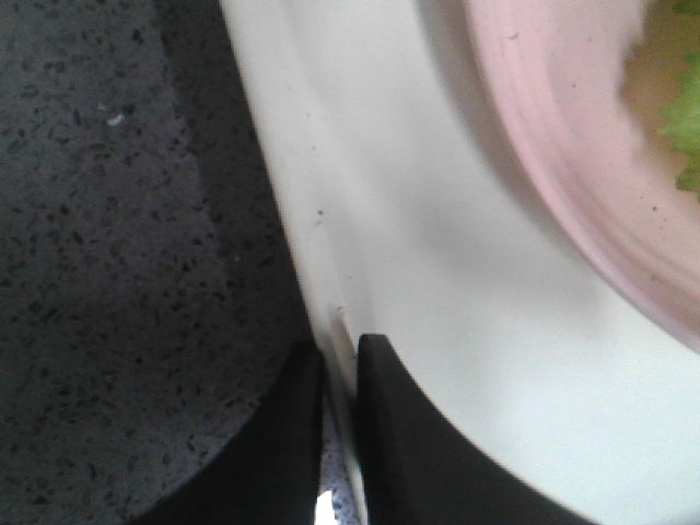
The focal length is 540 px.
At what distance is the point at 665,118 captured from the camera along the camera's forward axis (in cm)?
13.0

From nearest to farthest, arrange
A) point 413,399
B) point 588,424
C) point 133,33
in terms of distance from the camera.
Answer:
1. point 413,399
2. point 133,33
3. point 588,424

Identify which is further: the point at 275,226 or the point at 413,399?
the point at 275,226

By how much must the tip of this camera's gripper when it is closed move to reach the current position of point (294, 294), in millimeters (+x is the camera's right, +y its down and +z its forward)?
(-10, -18, 1)

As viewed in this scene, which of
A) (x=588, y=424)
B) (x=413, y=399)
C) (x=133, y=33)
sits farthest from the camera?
(x=588, y=424)

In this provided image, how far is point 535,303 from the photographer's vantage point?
137 mm

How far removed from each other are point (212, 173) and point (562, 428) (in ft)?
0.346

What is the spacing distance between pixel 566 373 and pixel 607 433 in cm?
1.9

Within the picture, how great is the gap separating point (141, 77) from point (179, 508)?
8.8 centimetres

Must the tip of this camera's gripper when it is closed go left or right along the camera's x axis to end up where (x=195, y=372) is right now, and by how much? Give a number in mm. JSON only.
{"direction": "left", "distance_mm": 31}

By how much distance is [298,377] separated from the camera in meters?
0.095

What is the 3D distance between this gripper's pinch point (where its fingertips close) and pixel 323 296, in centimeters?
1.8

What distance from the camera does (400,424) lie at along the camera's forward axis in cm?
8.2

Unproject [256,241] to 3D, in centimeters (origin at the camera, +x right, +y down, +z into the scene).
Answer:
(-1.8, 0.0, 12.0)

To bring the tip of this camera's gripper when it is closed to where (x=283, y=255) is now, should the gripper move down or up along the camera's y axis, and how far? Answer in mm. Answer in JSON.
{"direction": "up", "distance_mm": 27}

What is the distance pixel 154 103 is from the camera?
0.115 meters

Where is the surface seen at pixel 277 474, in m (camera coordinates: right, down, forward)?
(-0.008, 0.029, 0.068)

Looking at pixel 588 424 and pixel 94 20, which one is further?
pixel 588 424

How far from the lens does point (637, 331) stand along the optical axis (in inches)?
5.56

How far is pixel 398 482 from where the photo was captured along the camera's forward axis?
0.068 meters

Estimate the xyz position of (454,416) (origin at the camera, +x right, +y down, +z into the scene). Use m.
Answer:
(0.029, 0.043, 0.133)

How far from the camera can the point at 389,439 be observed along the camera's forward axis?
0.257 feet

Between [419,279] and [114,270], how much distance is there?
0.069 meters

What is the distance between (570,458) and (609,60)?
9.8 centimetres

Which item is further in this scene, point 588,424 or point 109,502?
point 588,424

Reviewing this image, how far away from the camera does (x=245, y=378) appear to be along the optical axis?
0.120m

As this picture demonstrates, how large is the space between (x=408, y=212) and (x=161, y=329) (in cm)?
6.3
